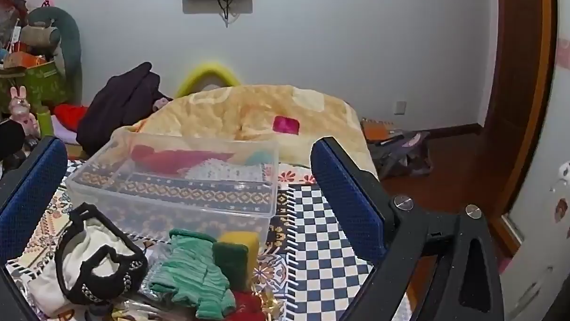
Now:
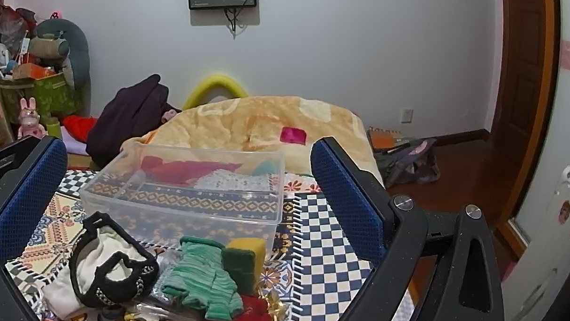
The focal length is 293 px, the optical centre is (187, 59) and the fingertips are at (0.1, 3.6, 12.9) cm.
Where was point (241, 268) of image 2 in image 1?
[233, 263]
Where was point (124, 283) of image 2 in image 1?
[110, 279]
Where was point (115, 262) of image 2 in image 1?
[101, 256]
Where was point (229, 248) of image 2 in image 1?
[221, 242]
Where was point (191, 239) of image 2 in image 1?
[181, 231]
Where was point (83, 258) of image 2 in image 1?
[69, 252]
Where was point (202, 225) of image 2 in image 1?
[193, 217]
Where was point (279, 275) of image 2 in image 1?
[273, 270]
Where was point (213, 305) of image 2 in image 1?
[204, 302]
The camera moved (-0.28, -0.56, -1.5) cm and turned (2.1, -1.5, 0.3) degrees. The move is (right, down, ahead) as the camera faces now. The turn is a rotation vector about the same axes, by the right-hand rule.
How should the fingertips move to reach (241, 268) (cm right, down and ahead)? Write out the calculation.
Match in image 1: (233, 263)
Lens distortion: too large to triangulate
Depth by eye ≈ 23.1 cm
Right of the camera ≈ 5.3 cm
Down from the camera ≈ 20.6 cm
From the fingertips = (right, down, depth) - fingertips = (5.3, 20.6, 23.1) - (0.1, 3.6, 12.9) = (5.2, 17.0, 10.2) cm
Between the fingers? no
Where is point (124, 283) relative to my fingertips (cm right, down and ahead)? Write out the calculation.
Match in image 1: (110, 279)
Lens distortion: too large to triangulate
Depth by eye ≈ 20.7 cm
Right of the camera ≈ -5.9 cm
Down from the camera ≈ 20.8 cm
From the fingertips = (right, down, depth) - fingertips = (-5.9, 20.8, 20.7) - (0.1, 3.6, 12.9) = (-6.0, 17.2, 7.8) cm
Between the fingers? no
